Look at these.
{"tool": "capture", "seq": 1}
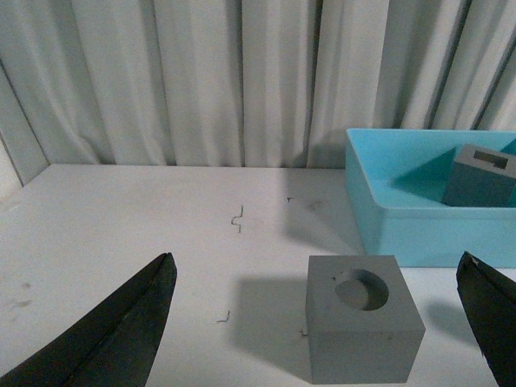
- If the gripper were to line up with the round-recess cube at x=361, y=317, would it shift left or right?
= right
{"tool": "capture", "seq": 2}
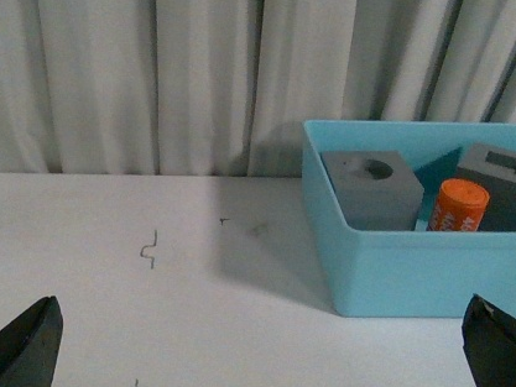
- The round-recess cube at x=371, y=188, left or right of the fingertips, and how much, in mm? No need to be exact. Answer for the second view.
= right: 157
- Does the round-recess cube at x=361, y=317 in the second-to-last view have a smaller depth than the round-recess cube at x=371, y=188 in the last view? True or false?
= true
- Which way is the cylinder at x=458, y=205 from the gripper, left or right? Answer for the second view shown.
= right
